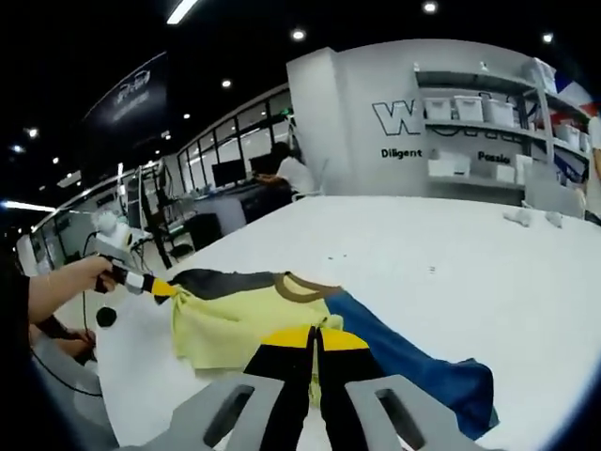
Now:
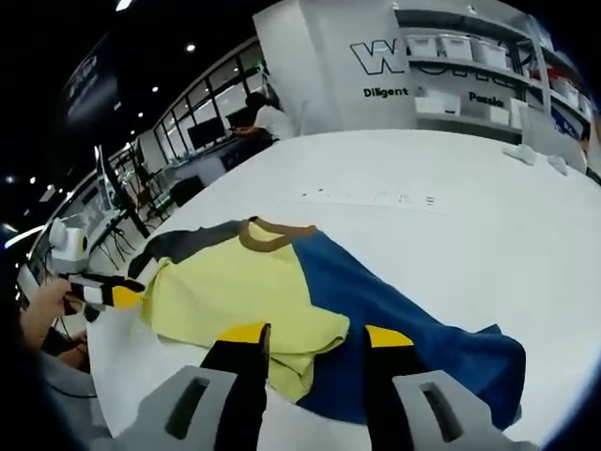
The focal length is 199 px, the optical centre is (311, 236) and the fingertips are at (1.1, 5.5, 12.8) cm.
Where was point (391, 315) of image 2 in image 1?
[394, 351]
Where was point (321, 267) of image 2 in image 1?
[347, 318]
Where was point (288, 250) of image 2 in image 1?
[320, 303]
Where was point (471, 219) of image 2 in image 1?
[468, 282]
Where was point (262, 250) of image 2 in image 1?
[297, 300]
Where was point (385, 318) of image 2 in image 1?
[390, 353]
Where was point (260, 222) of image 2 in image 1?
[294, 277]
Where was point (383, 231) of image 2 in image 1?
[396, 293]
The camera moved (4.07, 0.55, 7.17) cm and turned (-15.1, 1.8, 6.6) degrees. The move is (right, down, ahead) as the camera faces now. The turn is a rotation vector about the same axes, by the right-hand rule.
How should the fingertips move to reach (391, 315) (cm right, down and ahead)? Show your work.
Same point in image 1: (394, 351)
Lens distortion: too large to triangulate
Depth by eye ≈ 15.2 cm
Right of the camera ≈ 6.9 cm
Down from the camera ≈ 6.8 cm
From the fingertips = (right, down, depth) - fingertips = (6.9, 6.8, 15.2) - (1.1, 5.5, 12.8) = (5.8, 1.3, 2.4) cm
Is that point where the fingertips would close? no
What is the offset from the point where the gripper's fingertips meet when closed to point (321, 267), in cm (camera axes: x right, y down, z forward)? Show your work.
Same point in image 1: (347, 318)
Lens distortion: too large to triangulate
Depth by eye ≈ 21.6 cm
Right of the camera = (x - centre x) · depth / focal length = (321 - 311) · 21.6 / 199 = 1.1 cm
Down from the camera = (y - centre y) · depth / focal length = (267 - 236) · 21.6 / 199 = 3.4 cm
From the fingertips = (right, down, depth) - fingertips = (1.1, 3.4, 21.6) - (1.1, 5.5, 12.8) = (0.0, -2.1, 8.8) cm
Is that point where the fingertips would close? no
